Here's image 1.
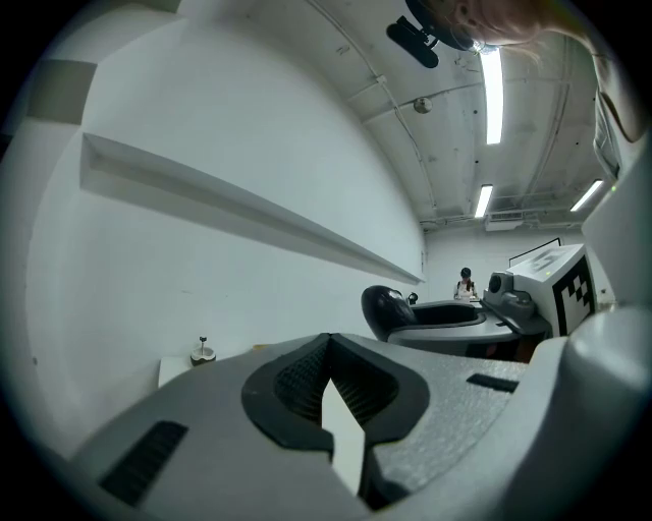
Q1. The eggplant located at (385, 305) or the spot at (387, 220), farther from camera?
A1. spot at (387, 220)

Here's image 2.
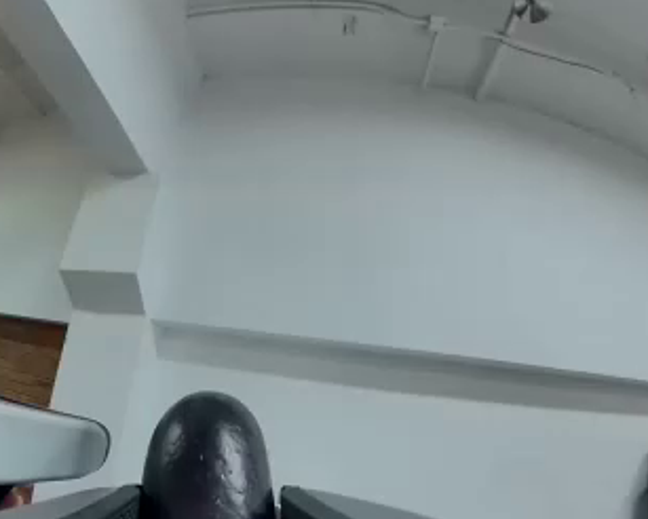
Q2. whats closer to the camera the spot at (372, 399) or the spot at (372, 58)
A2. spot at (372, 399)

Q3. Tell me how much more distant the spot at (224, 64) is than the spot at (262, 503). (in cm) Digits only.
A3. 183.6

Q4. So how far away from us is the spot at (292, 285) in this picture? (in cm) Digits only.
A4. 134.5

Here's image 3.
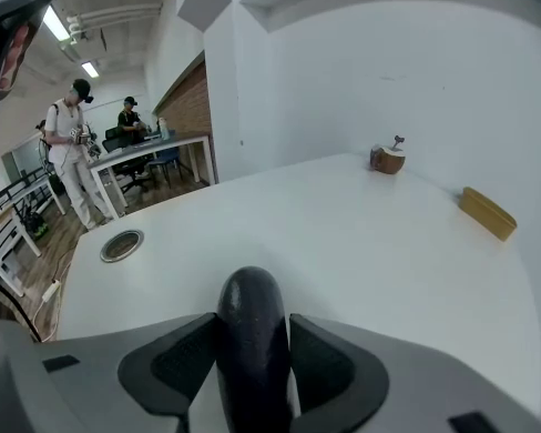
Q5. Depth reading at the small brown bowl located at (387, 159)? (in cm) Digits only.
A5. 41.3

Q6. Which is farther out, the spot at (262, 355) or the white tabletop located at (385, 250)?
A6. white tabletop located at (385, 250)

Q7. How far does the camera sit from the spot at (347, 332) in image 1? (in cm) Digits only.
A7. 129.9

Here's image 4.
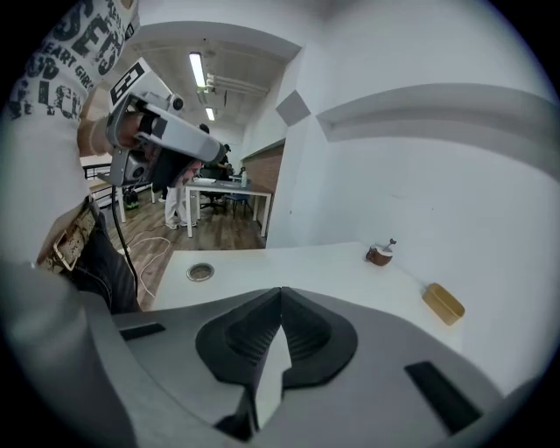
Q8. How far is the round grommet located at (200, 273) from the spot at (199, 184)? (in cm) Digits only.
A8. 169.4

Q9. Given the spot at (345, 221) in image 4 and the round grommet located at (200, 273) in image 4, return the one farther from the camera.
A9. spot at (345, 221) in image 4

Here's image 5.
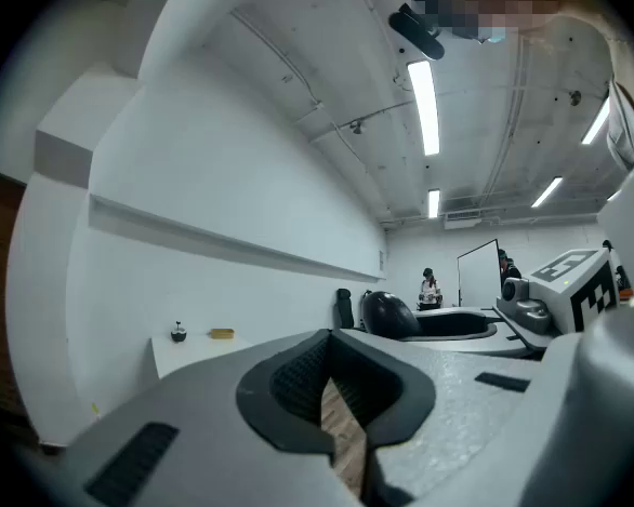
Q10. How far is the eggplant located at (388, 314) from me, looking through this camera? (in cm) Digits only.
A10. 11.3

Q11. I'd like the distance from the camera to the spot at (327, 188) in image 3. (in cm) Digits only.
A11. 33.5

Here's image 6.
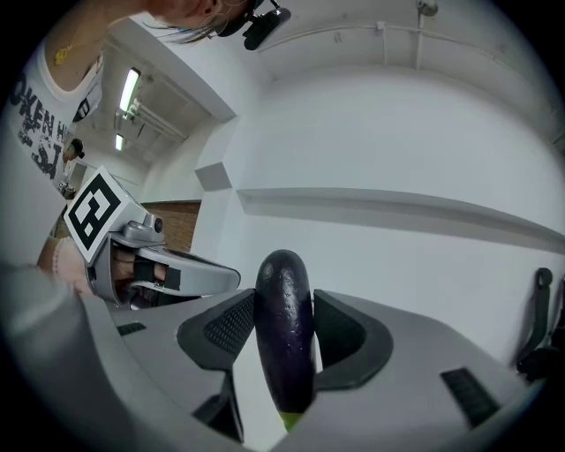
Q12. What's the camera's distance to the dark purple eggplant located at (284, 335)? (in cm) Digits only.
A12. 8.0

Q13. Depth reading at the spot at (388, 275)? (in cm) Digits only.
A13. 59.6

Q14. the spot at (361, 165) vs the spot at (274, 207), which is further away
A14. spot at (274, 207)

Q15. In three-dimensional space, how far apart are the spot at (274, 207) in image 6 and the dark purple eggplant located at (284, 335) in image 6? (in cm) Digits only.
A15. 94.1

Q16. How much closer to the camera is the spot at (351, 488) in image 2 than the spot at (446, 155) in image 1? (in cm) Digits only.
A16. 73.7

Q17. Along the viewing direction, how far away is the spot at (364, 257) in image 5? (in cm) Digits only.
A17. 320.8

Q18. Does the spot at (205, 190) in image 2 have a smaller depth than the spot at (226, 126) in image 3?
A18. no

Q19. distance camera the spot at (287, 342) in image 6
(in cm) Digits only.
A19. 7.7

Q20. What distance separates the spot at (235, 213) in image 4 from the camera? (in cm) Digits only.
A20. 309.4

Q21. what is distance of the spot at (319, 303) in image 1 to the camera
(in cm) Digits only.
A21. 106.3

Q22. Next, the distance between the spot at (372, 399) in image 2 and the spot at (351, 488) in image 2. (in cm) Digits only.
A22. 38.4

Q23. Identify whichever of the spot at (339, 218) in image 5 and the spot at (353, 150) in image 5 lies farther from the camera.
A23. spot at (339, 218) in image 5

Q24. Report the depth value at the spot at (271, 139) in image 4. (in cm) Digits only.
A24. 177.9

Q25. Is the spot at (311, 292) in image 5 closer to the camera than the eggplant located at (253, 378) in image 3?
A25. no

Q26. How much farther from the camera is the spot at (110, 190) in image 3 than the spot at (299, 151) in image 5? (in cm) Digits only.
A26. 33.2

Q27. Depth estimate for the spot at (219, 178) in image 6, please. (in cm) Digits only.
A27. 97.0

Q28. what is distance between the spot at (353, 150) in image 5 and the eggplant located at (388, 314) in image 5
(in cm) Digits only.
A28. 243.8

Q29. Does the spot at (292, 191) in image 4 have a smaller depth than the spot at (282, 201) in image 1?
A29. no

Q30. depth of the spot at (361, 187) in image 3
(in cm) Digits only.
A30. 35.2

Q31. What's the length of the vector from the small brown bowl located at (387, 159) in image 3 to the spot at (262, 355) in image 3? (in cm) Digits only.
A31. 52.8

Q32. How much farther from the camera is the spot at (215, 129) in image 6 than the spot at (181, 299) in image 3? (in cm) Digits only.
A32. 93.9

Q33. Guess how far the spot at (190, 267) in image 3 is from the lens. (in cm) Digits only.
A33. 15.9

